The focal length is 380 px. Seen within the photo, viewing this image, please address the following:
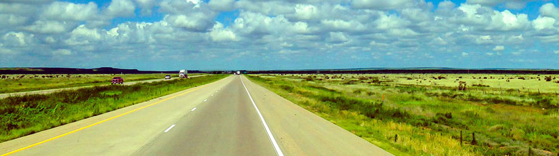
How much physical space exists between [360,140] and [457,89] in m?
40.3

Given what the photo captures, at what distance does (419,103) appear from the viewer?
1230 inches

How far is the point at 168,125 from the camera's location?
14.5 meters

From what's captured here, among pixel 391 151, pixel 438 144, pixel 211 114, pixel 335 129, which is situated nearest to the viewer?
pixel 391 151

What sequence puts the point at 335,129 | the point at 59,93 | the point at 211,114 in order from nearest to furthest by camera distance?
the point at 335,129, the point at 211,114, the point at 59,93

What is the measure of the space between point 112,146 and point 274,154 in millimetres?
4421

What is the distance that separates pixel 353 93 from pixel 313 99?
1266cm

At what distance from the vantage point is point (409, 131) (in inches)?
594

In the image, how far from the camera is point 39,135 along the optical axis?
40.4ft

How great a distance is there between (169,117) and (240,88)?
3399 centimetres

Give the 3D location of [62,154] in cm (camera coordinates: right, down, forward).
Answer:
(-517, 182, 896)

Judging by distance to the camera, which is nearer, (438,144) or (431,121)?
(438,144)

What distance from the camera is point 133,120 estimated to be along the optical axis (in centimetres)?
1630

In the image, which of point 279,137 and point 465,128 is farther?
point 465,128

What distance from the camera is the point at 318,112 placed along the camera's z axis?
68.9 ft

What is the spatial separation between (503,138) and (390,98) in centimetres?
2099

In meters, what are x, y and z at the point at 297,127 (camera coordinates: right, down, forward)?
(0.67, 1.88, 14.38)

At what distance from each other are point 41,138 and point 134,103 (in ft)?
50.5

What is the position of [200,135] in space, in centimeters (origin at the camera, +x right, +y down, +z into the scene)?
(-251, 183, 1203)

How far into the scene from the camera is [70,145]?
10211 mm

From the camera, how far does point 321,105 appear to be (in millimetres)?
26016

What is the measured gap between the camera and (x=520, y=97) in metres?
33.6

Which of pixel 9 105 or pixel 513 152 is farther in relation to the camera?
pixel 9 105
